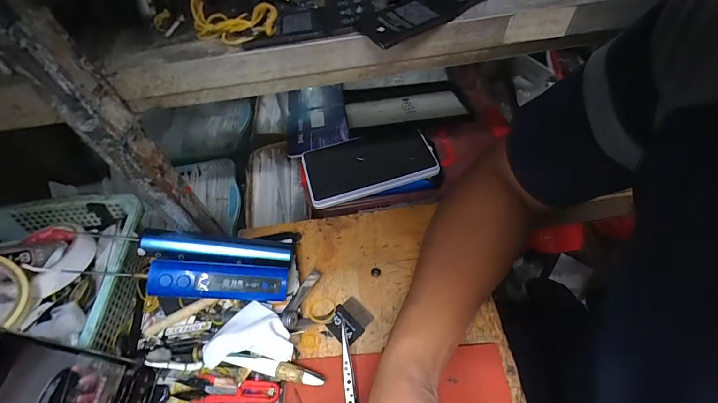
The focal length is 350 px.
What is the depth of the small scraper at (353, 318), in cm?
36.6
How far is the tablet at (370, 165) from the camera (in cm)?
50.5
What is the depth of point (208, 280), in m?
0.34
